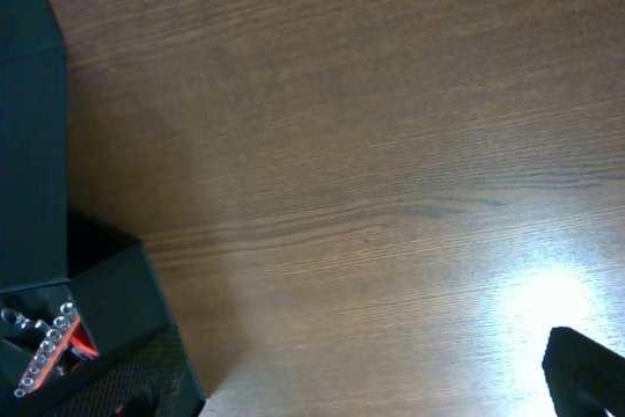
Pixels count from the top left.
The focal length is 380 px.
1. What's the straight-line gap from fingertip to the lid in centimetres?
35.8
